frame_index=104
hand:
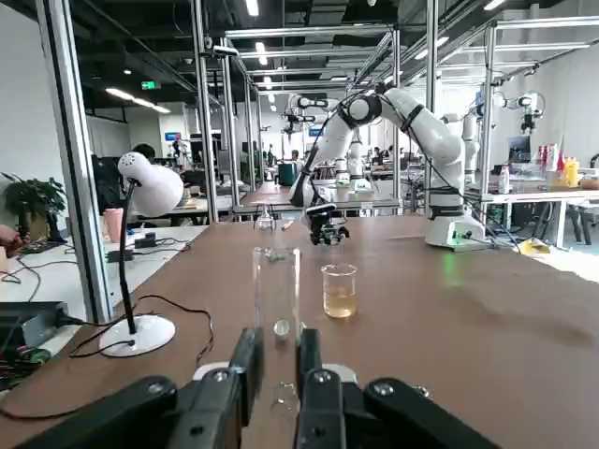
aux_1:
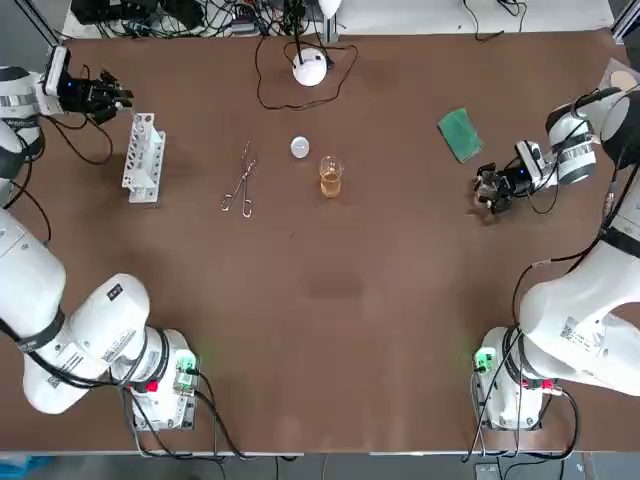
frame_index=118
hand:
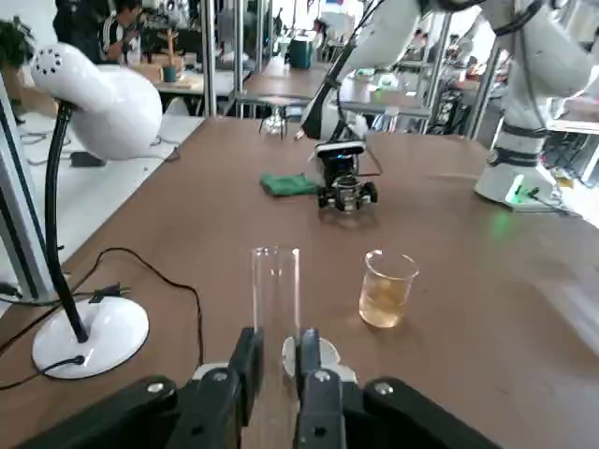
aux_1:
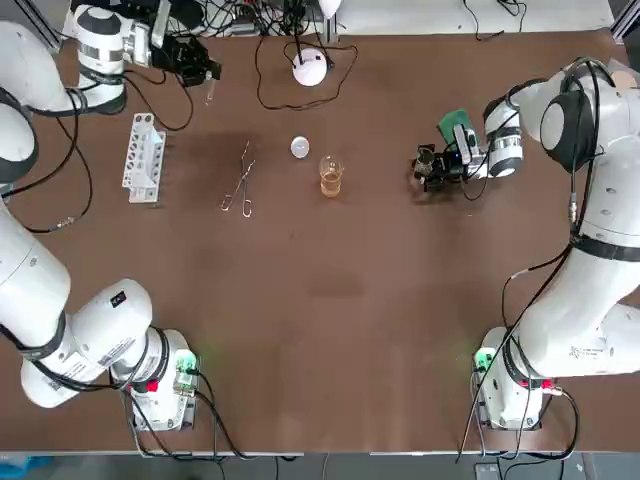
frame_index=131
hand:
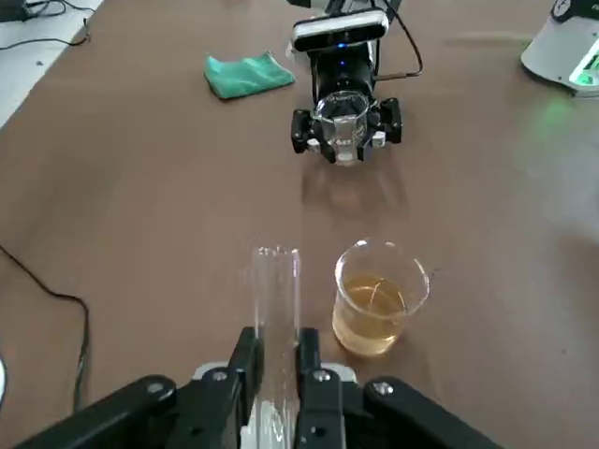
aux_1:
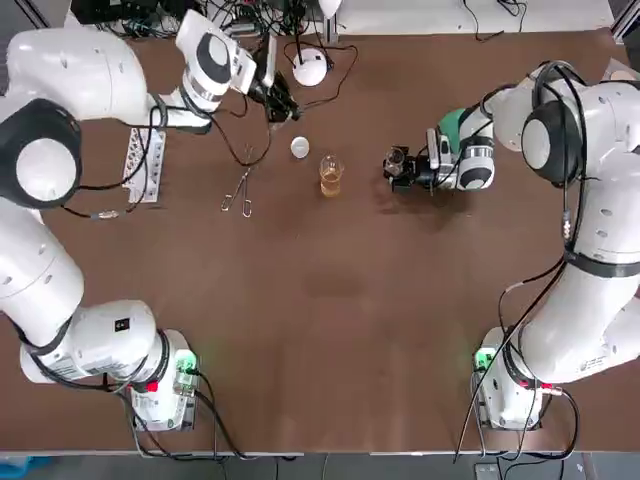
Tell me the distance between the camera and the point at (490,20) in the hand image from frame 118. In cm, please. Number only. 80.2
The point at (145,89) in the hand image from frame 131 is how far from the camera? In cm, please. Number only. 65.5
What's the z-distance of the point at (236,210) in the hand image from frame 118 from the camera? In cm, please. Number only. 85.1
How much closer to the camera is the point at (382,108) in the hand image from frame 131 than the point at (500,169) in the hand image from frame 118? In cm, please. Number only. 54.8
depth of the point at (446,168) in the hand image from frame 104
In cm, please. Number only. 122.1
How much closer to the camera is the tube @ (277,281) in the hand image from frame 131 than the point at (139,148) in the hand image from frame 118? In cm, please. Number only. 29.0
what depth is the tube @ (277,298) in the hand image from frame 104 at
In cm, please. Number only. 14.2
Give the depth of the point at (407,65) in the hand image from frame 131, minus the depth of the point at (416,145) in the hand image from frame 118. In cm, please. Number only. -72.2
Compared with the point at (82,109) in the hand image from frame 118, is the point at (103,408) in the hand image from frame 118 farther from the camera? no
